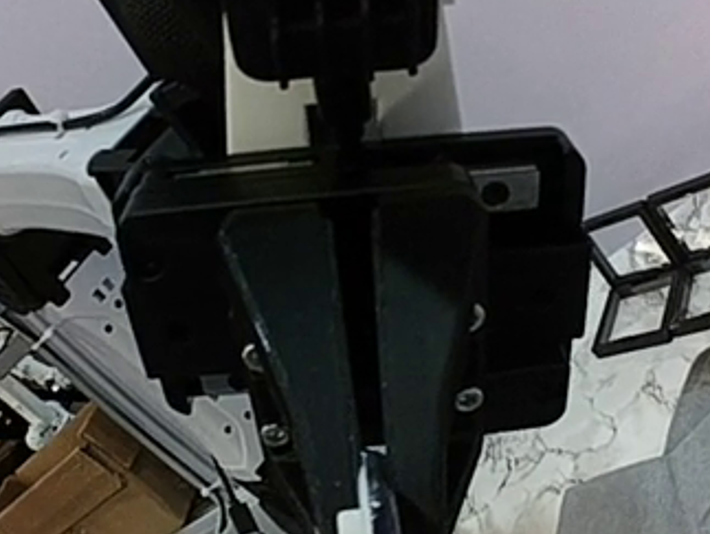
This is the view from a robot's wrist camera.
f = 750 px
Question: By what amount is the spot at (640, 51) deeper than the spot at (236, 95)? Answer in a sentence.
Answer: The distance from the camera to the spot at (640, 51) minus the distance to the spot at (236, 95) comes out to 0.449 m.

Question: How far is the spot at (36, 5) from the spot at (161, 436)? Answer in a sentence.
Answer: A straight line from the spot at (36, 5) to the spot at (161, 436) would be 0.493 m long.

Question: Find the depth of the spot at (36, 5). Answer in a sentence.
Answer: The z-distance from the camera to the spot at (36, 5) is 0.621 m.

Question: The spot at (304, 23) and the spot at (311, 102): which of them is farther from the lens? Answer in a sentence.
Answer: Depth comparison of the spot at (304, 23) and the spot at (311, 102): the farther is the spot at (311, 102).

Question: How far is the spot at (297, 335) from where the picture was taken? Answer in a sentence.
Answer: In camera coordinates, the spot at (297, 335) has a depth of 0.119 m.

